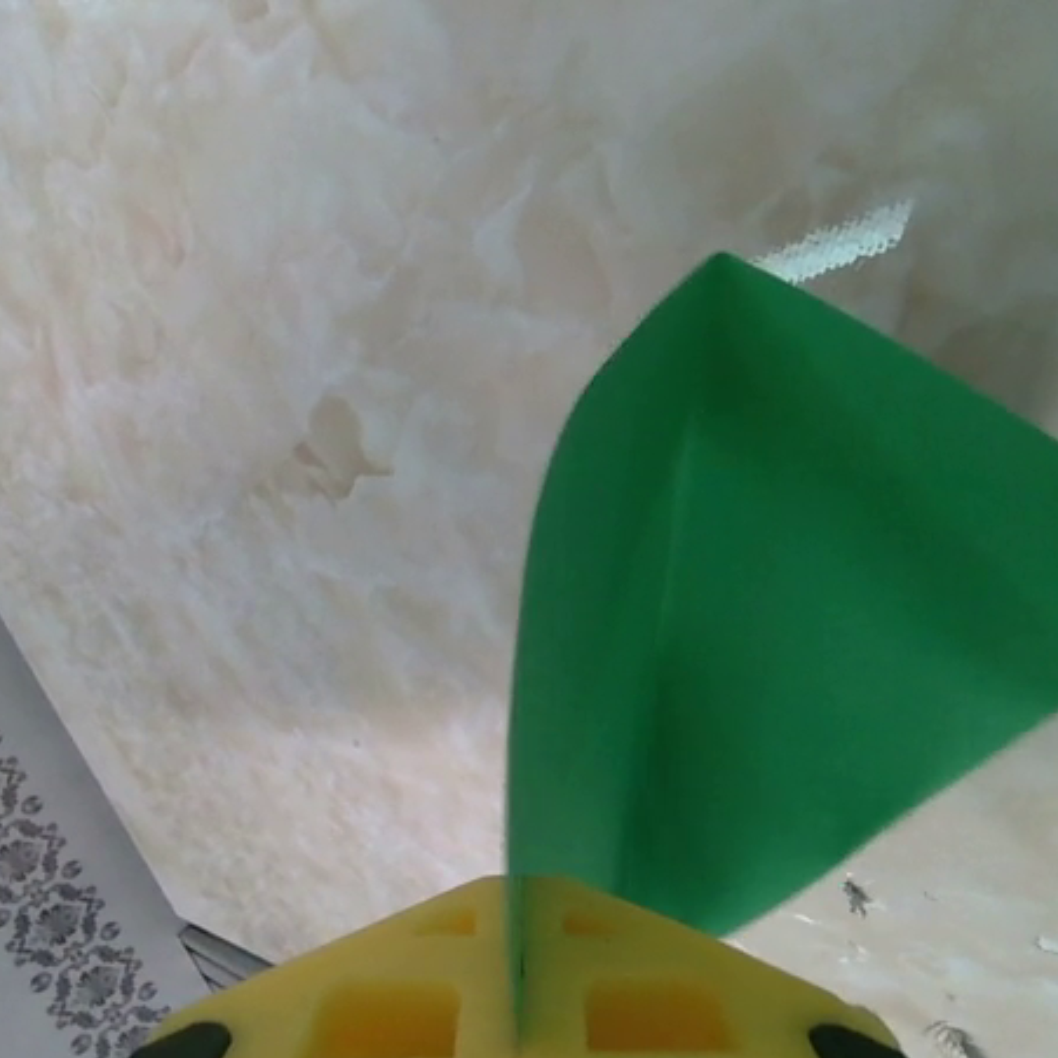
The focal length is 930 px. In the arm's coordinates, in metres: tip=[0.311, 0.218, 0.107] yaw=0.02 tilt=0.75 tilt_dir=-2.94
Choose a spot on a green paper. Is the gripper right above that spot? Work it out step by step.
Green paper: at (817, 575)
Going straight down, the gripper lands at: (891, 575)
Gap right in the picture ≈ -0.011 m
Gap up in the picture ≈ -0.004 m
Picture right, in the arm's axes = (cos(yaw), sin(yaw)) = (cos(0.02), sin(0.02)) = (1.000, 0.020)
Picture up, in the arm's axes = (-sin(yaw), cos(yaw)) = (-0.020, 1.000)
Move = gap right * picture right + gap up * picture up = -0.011 * (1.000, 0.020) + (-0.004) * (-0.020, 1.000) = (-0.011, -0.004) m
Target = tip + move = (0.311, 0.218) + (-0.011, -0.004) = (0.300, 0.214) m
Length of the move = sqrt((-0.011)^2 + (-0.004)^2) = 0.012 m
Lined up (within 0.02 m)? 0.012 < 0.02, so yes
